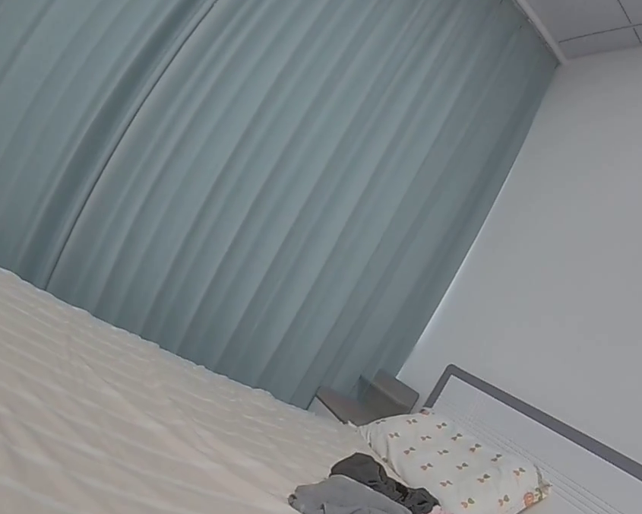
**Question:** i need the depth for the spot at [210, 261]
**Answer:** roughly 5.1 feet

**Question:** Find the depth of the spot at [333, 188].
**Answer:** roughly 5.7 feet

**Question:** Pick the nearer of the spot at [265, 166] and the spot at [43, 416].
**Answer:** the spot at [43, 416]

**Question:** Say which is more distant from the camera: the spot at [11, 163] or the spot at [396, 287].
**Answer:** the spot at [396, 287]

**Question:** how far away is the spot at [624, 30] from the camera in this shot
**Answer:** roughly 5.7 feet

